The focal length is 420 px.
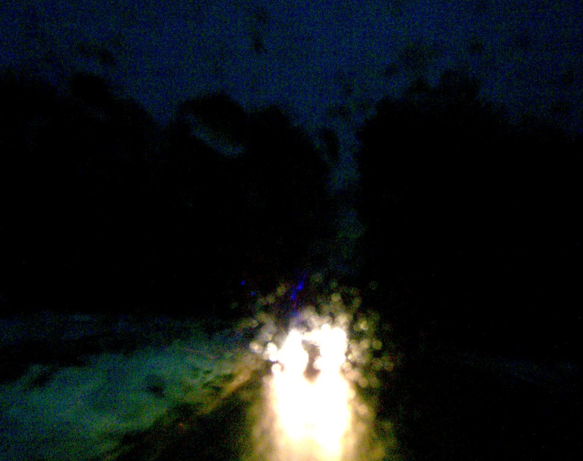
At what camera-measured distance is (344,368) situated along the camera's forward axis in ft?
45.4

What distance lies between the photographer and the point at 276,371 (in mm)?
13366

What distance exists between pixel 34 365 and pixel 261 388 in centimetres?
561

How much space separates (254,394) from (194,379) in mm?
1408

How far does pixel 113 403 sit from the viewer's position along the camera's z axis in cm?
582

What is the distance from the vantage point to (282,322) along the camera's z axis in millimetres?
35864

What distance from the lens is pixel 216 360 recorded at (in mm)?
12052

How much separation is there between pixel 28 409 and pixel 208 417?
2.98 meters

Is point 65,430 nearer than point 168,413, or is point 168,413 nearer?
point 65,430

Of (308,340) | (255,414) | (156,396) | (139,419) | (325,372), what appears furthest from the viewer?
(308,340)

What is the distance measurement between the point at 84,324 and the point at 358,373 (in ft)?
32.0

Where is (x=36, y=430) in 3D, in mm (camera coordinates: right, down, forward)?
(-2794, 2137, 4235)

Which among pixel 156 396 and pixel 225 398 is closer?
pixel 156 396

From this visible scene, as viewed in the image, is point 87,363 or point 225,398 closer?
point 87,363

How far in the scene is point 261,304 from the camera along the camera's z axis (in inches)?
1930

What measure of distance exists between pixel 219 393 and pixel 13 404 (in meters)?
4.36

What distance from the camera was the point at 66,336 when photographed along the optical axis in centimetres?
1040

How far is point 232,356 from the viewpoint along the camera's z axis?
44.0ft

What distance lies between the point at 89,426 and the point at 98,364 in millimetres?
2749

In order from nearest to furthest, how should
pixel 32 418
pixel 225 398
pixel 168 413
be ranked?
1. pixel 32 418
2. pixel 168 413
3. pixel 225 398

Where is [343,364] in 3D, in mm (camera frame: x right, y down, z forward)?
(1926, 4954, 14995)

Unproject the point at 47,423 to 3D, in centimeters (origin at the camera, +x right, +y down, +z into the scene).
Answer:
(-284, 220, 452)

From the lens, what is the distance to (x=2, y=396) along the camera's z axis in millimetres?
4819
